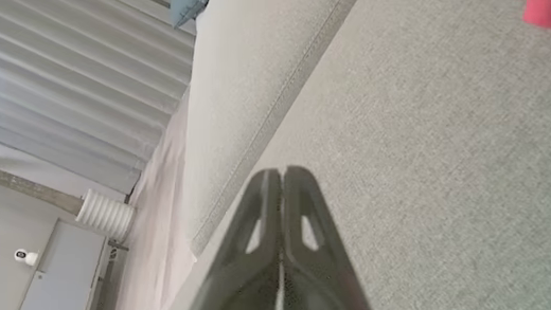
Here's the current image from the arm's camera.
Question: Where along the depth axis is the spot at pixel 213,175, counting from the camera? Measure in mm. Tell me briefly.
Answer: The depth of the spot at pixel 213,175 is 759 mm.

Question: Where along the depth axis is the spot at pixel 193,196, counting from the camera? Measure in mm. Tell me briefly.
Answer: The depth of the spot at pixel 193,196 is 801 mm.

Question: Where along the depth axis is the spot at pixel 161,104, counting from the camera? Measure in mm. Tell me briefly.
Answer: The depth of the spot at pixel 161,104 is 4175 mm.

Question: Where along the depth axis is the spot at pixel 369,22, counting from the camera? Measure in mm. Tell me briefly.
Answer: The depth of the spot at pixel 369,22 is 376 mm.

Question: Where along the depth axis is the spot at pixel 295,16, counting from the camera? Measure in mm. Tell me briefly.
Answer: The depth of the spot at pixel 295,16 is 674 mm.

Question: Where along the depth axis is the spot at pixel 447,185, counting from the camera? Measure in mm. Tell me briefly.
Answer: The depth of the spot at pixel 447,185 is 226 mm.

